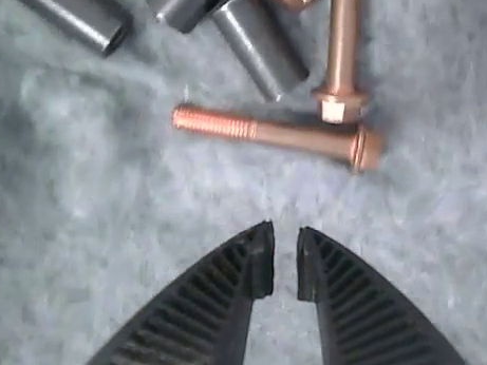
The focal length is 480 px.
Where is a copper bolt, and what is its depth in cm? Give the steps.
Location: (358, 147)
Opposite edges: (180, 105), (380, 154)
Size in the image = sqrt((380 - 180)^2 + (154 - 105)^2) = 206 px
True size: about 7.6 cm
Distance = focal length * true size / size in the image = 480 * 7.6 / 206 = 17.7 cm
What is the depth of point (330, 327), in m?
0.09
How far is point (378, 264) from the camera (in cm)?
20.4
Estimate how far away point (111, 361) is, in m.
0.08
